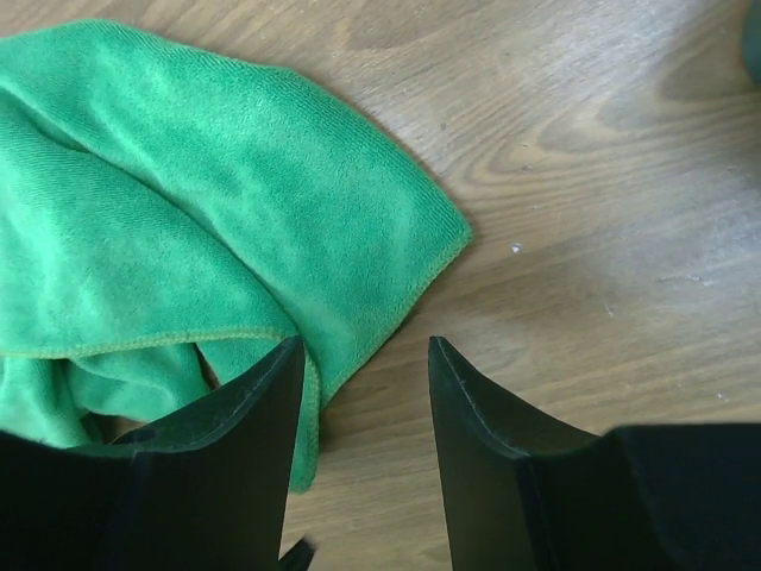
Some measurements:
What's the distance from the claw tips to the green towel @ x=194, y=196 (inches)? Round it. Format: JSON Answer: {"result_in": 5}
